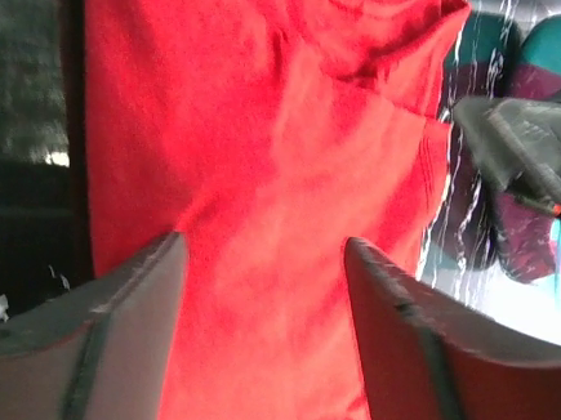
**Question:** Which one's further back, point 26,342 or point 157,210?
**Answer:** point 157,210

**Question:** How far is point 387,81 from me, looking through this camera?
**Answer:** roughly 24.2 cm

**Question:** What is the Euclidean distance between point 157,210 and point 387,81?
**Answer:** roughly 14.7 cm

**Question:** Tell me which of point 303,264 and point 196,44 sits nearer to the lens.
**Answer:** point 196,44

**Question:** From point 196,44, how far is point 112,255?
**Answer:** roughly 6.2 cm

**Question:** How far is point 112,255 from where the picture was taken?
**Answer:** roughly 13.4 cm

